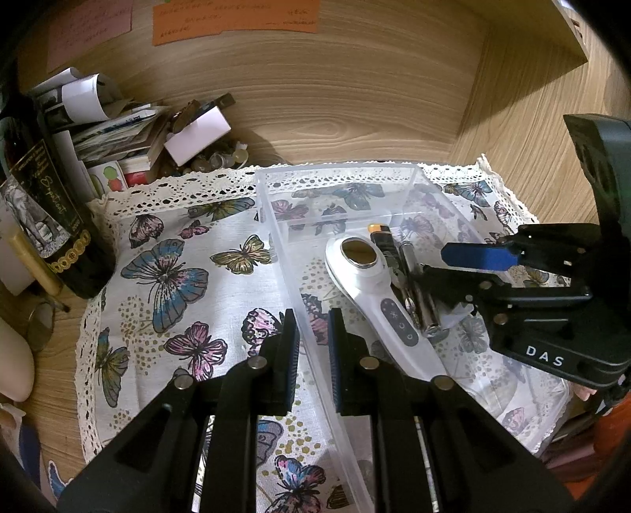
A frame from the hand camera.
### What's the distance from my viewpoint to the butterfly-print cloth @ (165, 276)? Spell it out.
nineteen centimetres

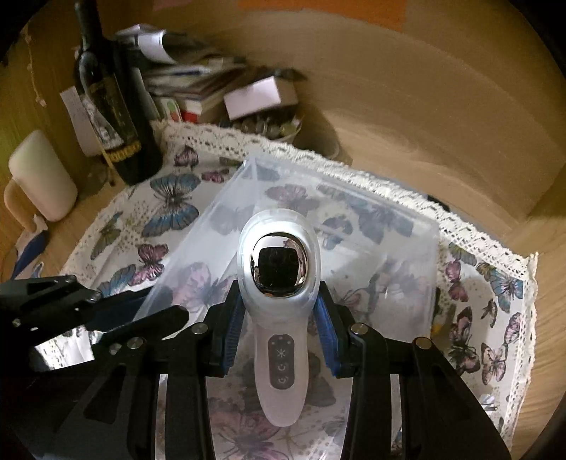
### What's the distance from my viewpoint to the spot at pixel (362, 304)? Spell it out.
eighteen centimetres

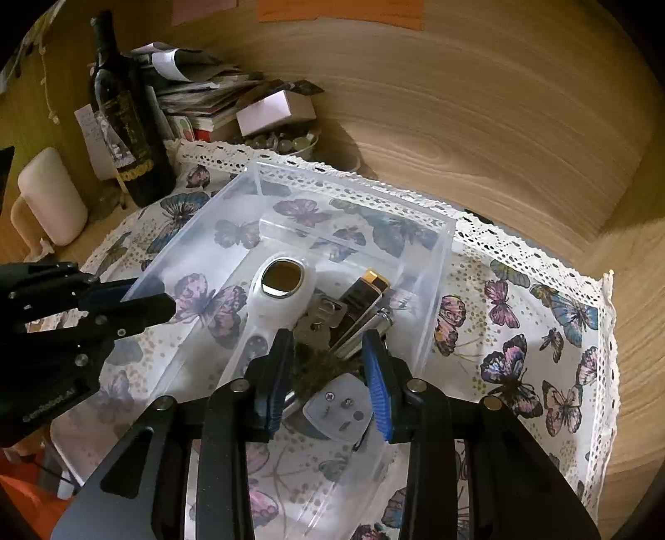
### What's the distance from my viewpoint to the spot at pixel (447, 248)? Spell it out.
fifteen centimetres

